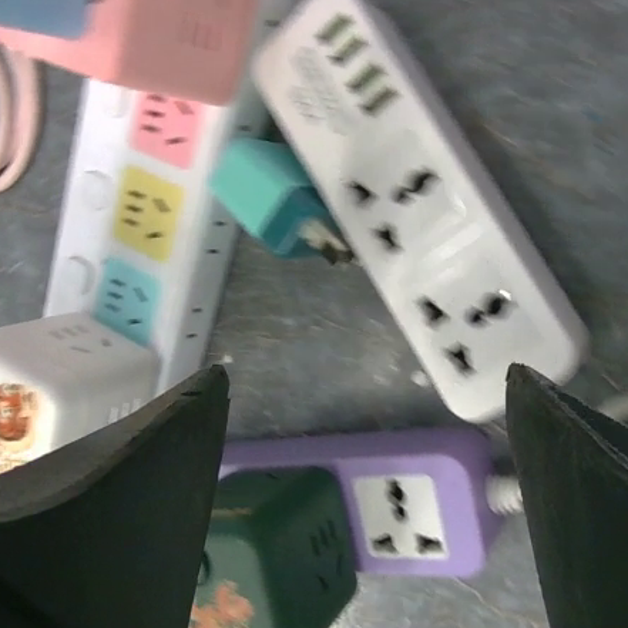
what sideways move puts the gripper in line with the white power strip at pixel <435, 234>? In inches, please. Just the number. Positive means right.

+0.9

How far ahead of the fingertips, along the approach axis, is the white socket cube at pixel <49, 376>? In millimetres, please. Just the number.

44

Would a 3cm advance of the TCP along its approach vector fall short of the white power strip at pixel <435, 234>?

yes

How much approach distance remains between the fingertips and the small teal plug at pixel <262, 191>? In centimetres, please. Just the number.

9.5

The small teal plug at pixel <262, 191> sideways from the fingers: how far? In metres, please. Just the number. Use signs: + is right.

-0.039

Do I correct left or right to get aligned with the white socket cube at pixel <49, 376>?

left

